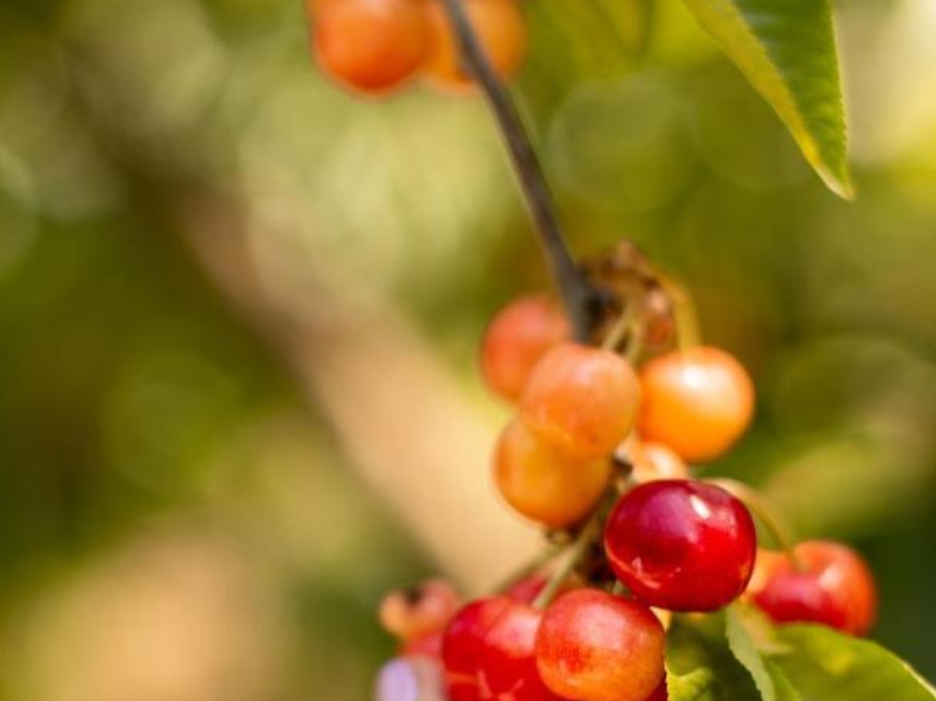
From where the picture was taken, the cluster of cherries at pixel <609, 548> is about 28.7 cm away.
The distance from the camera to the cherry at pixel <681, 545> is 28.0 cm.
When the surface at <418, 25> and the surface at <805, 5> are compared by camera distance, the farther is the surface at <418, 25>.
